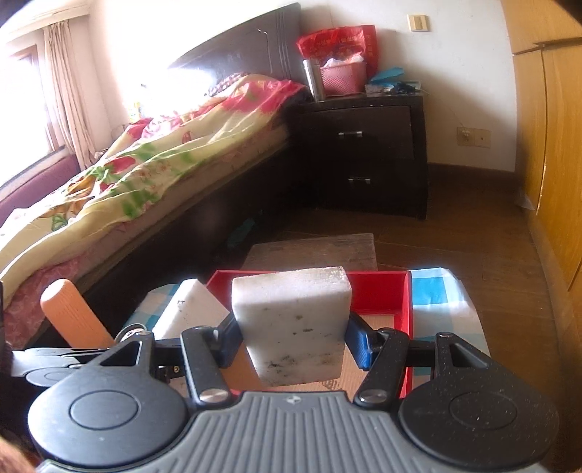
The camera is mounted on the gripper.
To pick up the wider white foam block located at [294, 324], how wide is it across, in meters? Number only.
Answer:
0.05
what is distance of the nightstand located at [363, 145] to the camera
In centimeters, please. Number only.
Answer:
92
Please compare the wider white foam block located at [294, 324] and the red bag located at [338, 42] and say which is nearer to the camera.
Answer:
wider white foam block
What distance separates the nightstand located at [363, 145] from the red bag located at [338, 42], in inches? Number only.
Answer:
23
